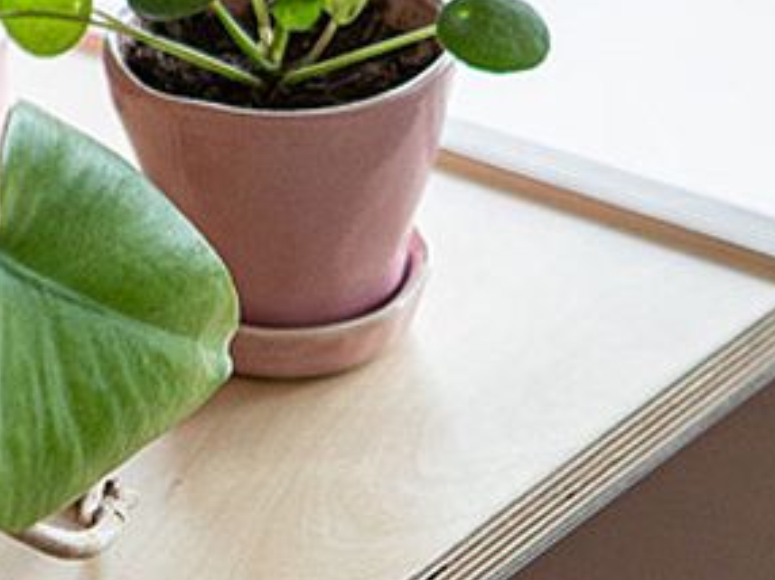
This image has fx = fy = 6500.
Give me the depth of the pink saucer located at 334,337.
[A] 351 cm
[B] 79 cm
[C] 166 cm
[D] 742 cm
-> C
